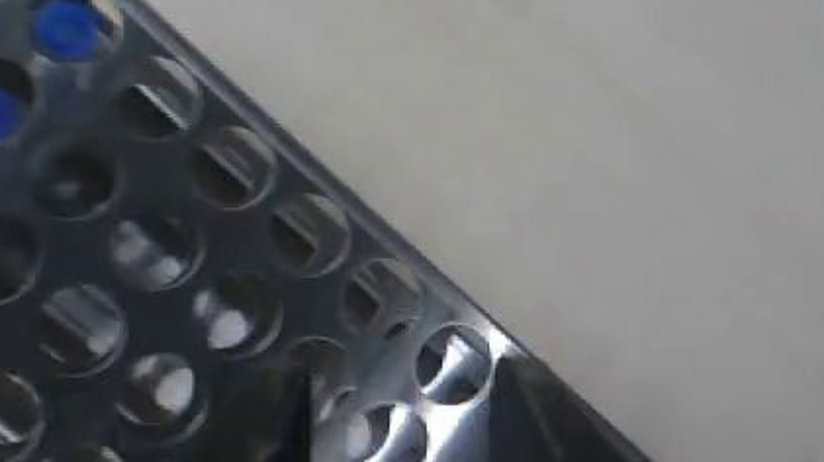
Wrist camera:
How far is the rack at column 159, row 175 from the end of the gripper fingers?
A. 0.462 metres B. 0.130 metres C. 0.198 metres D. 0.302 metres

B

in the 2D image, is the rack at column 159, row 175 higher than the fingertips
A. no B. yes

B

